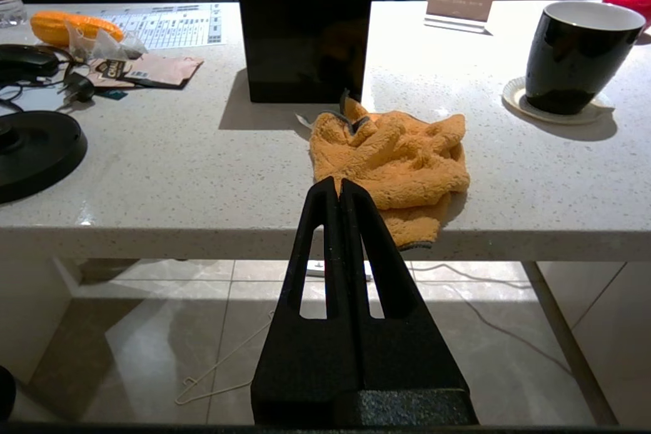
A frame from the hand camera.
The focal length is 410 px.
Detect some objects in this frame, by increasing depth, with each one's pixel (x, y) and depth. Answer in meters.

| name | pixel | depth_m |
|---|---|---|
| orange cloth | [411, 168] | 0.363 |
| black cup | [577, 47] | 0.398 |
| white coaster | [513, 93] | 0.493 |
| orange toy corn | [50, 27] | 0.596 |

